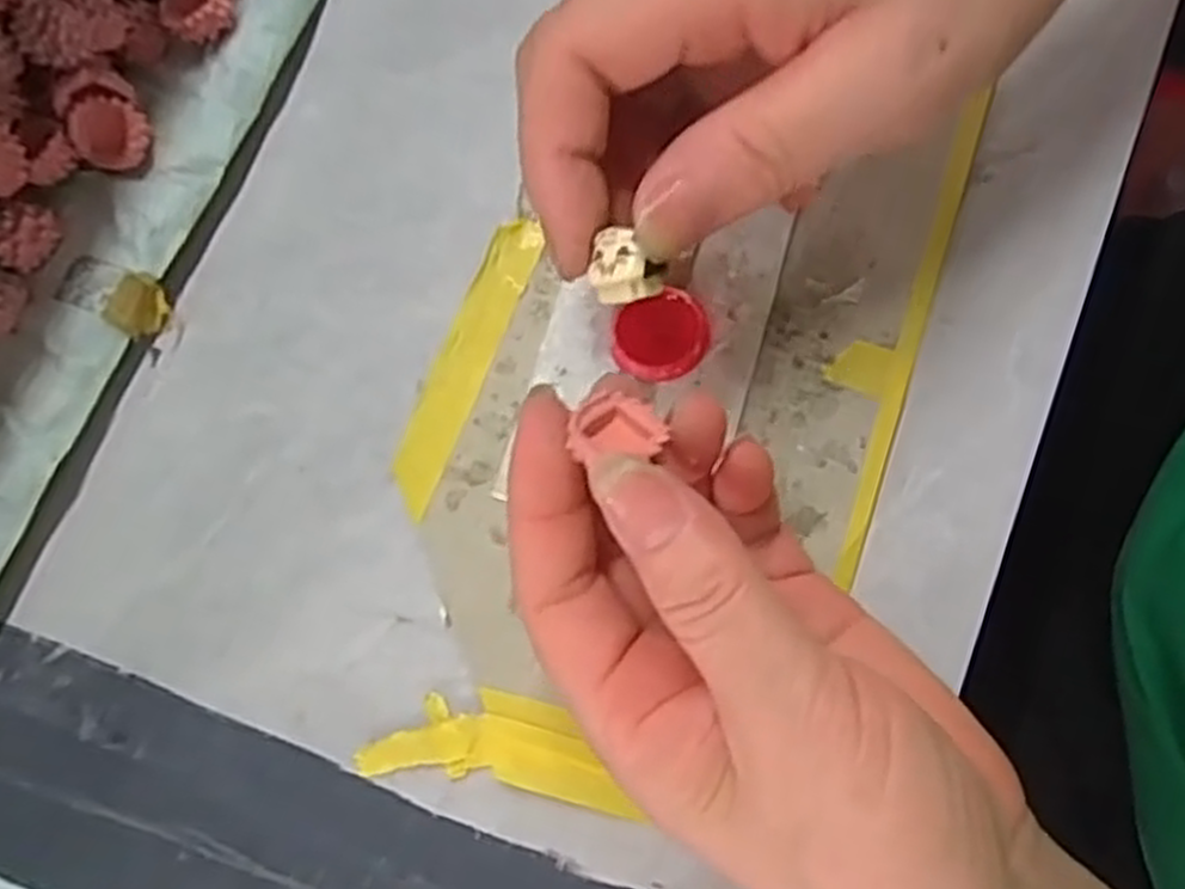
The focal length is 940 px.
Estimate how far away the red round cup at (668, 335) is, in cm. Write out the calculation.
Opposite edges: (611, 335), (712, 335)
Actual size ≈ 2.8 cm
Size in pixels = 712 − 611 = 101 px
Depth = focal length × actual size ÷ size in pixels = 940 × 2.8 ÷ 101 = 26.1 cm
